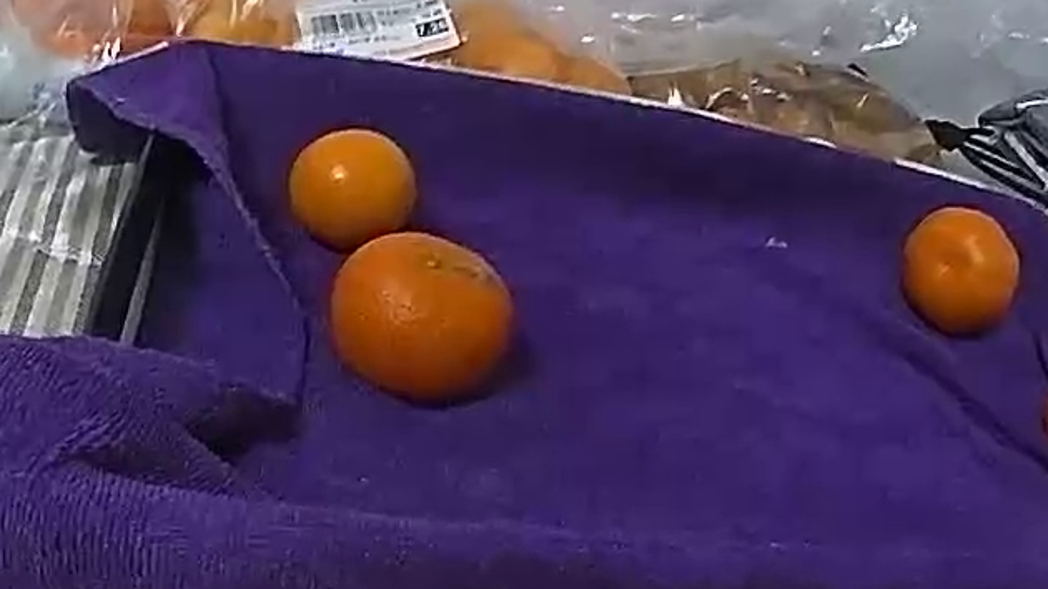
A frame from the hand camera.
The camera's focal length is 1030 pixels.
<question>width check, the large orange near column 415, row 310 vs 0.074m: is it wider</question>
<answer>No.</answer>
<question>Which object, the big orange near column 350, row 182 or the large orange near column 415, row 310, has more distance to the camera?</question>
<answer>The big orange.</answer>
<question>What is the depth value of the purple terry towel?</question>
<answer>About 0.245m.</answer>
